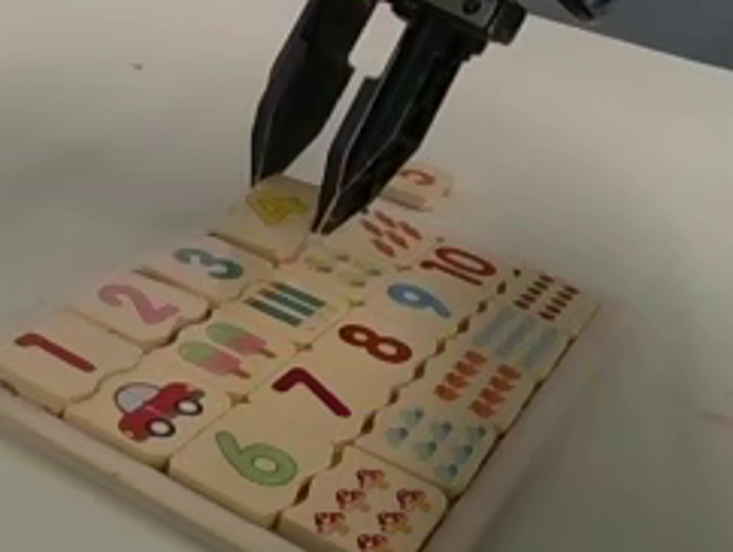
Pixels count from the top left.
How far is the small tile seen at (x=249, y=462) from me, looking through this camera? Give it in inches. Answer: 10.7 in.
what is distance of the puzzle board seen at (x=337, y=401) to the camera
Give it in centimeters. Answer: 30.1 cm.
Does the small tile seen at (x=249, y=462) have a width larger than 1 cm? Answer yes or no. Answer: Yes.
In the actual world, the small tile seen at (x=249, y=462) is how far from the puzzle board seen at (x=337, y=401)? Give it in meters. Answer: 0.039 m.
